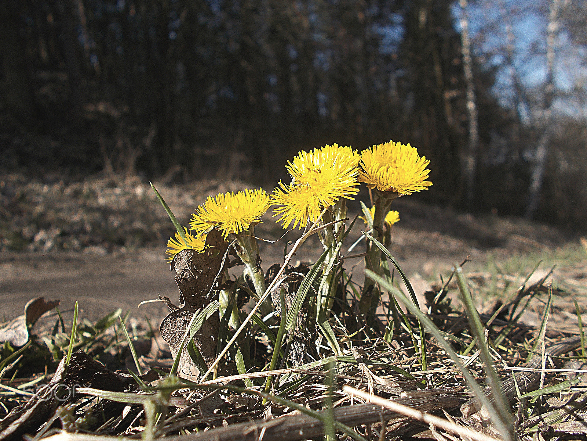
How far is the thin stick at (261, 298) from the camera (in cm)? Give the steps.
Opposite edges: (326, 223), (200, 379)
Physical size ≈ 6.8 cm
Size in the image = √((326 − 200)² + (379 − 223)²) = 201 px
Focal length ≈ 440 px
Distance from the camera = focal length × physical size ÷ size in the image = 440 × 6.8 ÷ 201 = 14.9 cm
